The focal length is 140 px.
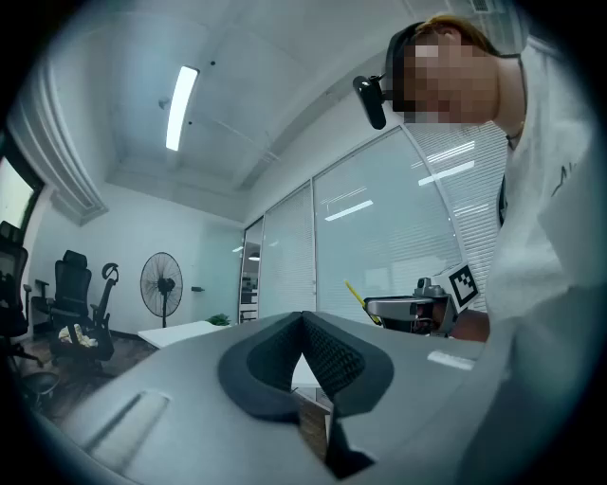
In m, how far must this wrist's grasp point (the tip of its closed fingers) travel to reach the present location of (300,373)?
0.585

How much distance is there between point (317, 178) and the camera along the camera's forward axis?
1.619 meters

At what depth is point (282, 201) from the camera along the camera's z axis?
204.1cm

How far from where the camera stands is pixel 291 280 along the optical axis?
1531 mm

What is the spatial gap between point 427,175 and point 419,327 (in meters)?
1.126

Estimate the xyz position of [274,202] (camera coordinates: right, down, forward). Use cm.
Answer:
(-45.5, -61.8, 214.4)

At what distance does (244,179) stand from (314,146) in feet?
5.890

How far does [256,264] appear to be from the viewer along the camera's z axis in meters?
2.476

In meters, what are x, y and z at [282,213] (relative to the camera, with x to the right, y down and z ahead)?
(-0.307, -0.402, 1.979)

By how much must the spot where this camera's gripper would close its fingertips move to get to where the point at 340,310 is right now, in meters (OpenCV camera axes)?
(0.280, 0.493, 0.950)

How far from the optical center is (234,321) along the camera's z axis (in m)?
2.378

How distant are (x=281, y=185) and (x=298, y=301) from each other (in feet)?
5.850

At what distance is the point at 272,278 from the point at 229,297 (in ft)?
4.356

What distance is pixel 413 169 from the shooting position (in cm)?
86.8

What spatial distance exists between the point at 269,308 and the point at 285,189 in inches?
67.13

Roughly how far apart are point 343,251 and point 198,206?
9.484 ft

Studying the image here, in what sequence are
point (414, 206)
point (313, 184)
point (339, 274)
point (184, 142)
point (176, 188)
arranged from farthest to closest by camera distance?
point (176, 188) → point (184, 142) → point (313, 184) → point (339, 274) → point (414, 206)

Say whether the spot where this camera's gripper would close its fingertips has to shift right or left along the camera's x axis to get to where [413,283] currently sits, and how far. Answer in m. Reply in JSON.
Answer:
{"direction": "right", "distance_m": 0.688}

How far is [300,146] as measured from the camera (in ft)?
6.925

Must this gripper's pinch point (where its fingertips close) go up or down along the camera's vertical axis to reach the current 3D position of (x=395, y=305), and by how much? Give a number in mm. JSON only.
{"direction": "down", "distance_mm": 45}

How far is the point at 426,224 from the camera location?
770 mm

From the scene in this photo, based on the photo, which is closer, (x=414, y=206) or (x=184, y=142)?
(x=414, y=206)

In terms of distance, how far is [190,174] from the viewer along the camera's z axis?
243.8 cm

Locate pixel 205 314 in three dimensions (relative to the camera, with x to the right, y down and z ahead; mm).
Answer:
(-1729, 1285, 2058)

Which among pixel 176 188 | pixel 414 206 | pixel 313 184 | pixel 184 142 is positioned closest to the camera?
pixel 414 206

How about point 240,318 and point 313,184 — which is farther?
point 240,318

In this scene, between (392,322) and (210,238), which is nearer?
(392,322)
